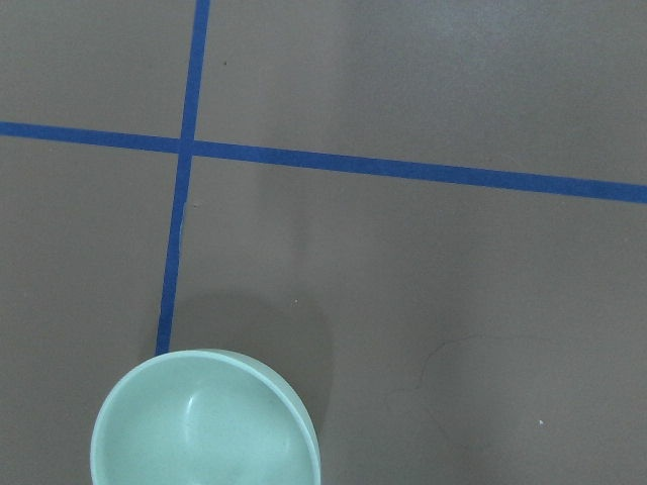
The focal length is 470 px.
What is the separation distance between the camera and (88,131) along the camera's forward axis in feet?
1.07

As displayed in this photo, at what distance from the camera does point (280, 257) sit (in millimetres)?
303

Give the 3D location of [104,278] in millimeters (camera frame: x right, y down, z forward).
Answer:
(-153, 26, 326)

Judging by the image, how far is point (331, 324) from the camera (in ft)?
0.98

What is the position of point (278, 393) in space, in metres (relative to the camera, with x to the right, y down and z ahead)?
(-0.024, 0.081, 0.247)

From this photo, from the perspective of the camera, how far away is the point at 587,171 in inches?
10.53

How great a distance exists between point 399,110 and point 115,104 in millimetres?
194

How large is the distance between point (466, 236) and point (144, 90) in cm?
23.4

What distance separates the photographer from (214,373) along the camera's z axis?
0.29 metres

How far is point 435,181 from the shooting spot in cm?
28.3

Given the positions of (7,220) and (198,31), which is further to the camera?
(7,220)

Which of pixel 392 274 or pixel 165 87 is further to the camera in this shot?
pixel 165 87

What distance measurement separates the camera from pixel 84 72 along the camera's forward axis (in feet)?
1.07

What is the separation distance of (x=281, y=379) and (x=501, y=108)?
205 millimetres

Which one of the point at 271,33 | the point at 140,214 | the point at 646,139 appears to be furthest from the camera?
the point at 140,214

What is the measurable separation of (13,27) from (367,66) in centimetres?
26.0

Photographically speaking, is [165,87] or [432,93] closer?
[432,93]

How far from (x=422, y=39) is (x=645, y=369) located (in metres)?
0.23

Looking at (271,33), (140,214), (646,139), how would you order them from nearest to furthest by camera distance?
1. (646,139)
2. (271,33)
3. (140,214)

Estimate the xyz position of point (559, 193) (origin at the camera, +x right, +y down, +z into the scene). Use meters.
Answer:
(0.137, -0.028, 0.271)

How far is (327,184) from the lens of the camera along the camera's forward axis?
29.6 centimetres

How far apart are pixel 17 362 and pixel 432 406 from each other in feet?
0.98

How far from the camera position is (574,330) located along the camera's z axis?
10.69 inches
